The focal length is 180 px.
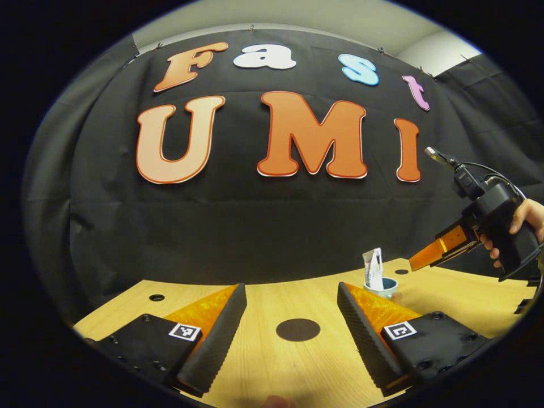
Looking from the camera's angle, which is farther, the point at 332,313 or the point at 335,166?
the point at 335,166

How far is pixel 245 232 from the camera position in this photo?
53.0 cm

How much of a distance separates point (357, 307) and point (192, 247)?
52.7 centimetres

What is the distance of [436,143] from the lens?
59.3cm

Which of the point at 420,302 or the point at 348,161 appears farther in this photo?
the point at 348,161

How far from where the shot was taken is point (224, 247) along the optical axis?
20.69 inches

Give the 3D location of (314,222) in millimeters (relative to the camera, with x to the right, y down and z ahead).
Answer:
(133, 68, 557)

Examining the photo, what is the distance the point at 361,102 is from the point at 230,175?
57.4 centimetres

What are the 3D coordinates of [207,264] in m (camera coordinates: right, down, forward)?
(-0.211, 0.215, 0.524)

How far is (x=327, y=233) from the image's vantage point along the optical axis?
570 mm

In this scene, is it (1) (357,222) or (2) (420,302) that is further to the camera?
(1) (357,222)

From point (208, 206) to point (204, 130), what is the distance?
0.849 feet

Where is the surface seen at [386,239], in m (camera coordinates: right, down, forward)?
(0.454, 0.163, 0.608)

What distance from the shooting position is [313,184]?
0.543 metres

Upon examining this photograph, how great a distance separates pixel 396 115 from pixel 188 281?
3.605 ft

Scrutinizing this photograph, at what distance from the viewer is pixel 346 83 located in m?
0.516

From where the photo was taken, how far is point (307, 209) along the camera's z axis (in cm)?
54.9

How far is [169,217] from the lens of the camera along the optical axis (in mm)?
496

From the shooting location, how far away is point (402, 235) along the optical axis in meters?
0.616

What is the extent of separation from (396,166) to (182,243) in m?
0.837

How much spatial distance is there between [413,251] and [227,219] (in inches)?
32.23
